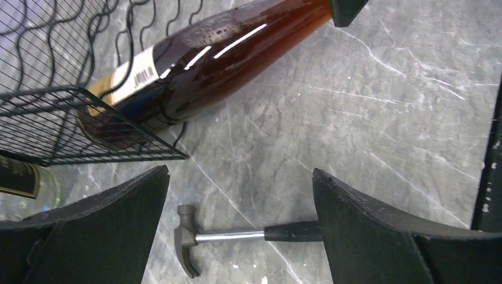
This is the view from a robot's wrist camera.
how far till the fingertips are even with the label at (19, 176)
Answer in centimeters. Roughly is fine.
About 5 centimeters.
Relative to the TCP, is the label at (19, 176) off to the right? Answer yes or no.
No.
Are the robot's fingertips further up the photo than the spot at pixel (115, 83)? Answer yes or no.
No.
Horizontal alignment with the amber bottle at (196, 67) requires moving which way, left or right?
Left.
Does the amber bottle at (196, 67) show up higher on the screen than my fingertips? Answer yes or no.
Yes.
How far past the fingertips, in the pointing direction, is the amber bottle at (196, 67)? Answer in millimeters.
About 103 millimeters.
